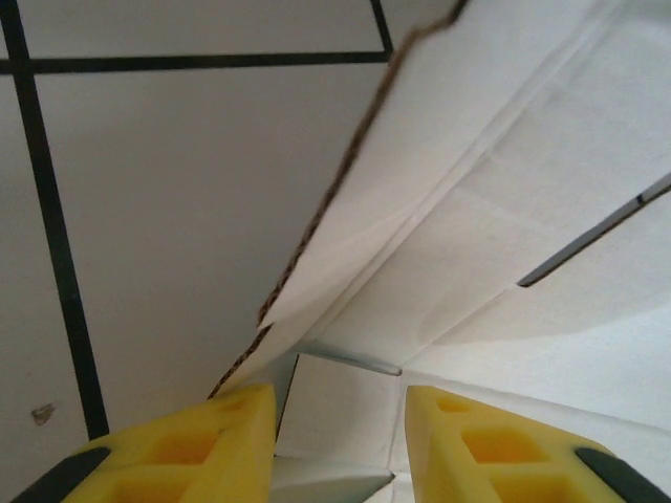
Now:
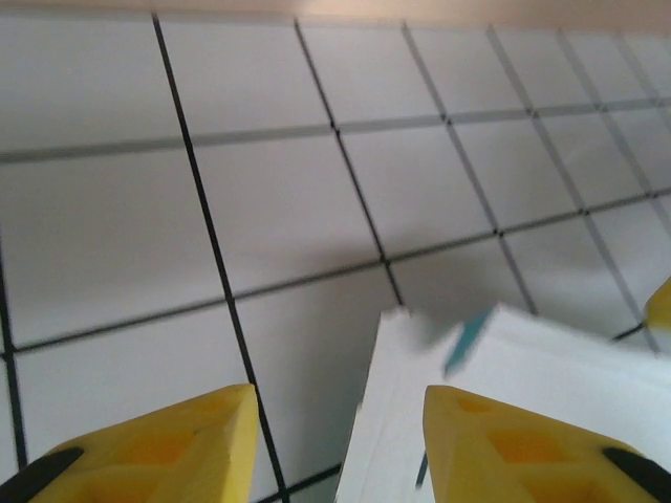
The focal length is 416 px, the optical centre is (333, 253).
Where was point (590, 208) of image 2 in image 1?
out of view
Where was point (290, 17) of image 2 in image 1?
out of view
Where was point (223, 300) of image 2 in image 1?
[2, 64]
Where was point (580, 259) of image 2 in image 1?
out of view
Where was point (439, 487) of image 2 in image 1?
on the gripper
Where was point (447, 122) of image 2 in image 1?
out of view
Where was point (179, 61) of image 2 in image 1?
out of view
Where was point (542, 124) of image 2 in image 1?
out of view
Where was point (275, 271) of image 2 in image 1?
[147, 29]
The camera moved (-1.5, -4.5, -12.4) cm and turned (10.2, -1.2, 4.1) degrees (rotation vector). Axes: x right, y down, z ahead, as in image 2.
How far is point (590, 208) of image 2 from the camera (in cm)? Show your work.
In image 1: out of view, so can't triangulate
Estimated depth ≈ 35.2 cm
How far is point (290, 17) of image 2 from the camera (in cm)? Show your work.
In image 1: out of view, so can't triangulate
Estimated depth ≈ 30.8 cm
